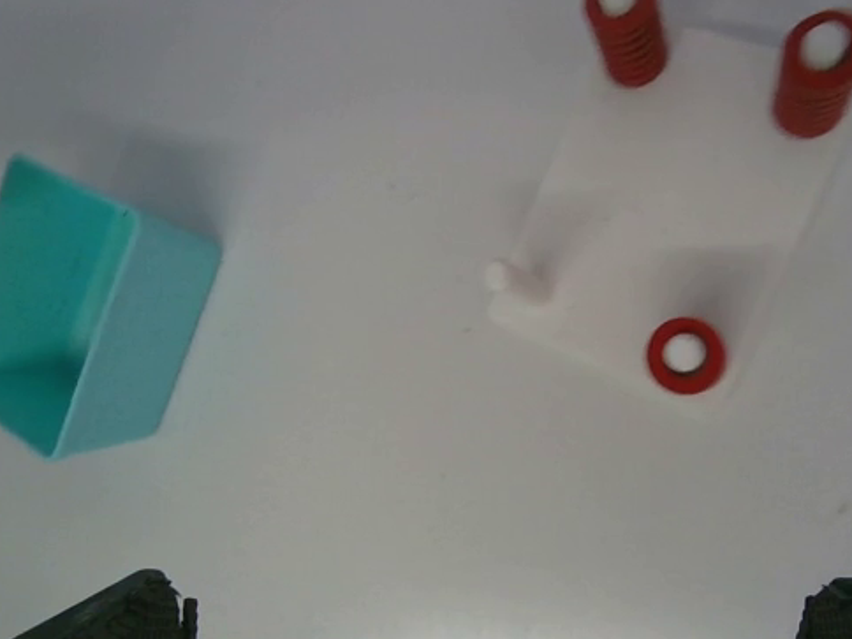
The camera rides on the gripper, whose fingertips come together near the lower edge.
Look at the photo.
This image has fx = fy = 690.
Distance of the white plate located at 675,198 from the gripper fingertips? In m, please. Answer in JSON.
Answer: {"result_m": 0.270}
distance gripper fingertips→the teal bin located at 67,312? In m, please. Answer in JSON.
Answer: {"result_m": 0.444}
